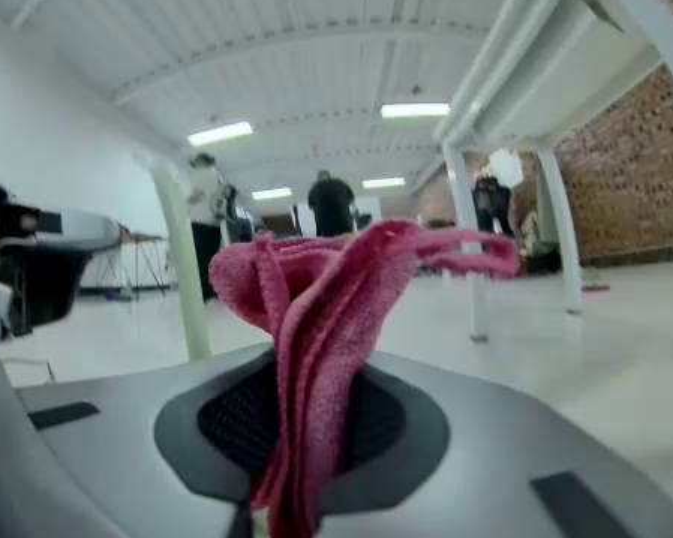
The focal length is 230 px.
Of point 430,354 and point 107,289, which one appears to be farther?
point 107,289

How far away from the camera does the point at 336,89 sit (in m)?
2.727

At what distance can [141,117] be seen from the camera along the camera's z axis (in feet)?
7.759

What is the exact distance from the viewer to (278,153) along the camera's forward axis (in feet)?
14.634

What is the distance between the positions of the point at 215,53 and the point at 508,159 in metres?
3.691

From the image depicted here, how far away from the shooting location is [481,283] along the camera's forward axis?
0.724 metres

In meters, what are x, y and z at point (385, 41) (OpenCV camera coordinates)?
(0.704, -2.665, 1.907)

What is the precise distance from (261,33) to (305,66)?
742mm

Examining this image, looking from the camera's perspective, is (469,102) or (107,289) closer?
(469,102)

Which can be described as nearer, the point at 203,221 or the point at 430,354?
the point at 430,354

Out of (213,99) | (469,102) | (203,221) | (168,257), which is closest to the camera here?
(469,102)

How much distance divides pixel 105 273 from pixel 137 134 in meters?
2.312

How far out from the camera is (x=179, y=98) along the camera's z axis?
2.255m

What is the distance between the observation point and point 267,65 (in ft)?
6.881

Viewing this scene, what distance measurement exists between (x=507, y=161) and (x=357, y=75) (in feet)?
7.401

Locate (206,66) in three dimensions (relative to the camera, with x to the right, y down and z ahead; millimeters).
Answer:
(-1494, -2363, 1747)

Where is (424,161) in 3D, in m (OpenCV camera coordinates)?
(2.358, -2.702, 5.335)

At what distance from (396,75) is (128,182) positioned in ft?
14.225

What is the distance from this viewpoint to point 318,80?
250.4 cm

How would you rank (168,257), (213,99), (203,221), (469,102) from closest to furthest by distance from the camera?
(469,102), (203,221), (213,99), (168,257)

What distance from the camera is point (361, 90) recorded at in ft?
9.234

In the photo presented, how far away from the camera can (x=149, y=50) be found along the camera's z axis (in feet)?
4.393

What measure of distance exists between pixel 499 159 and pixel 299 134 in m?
3.398
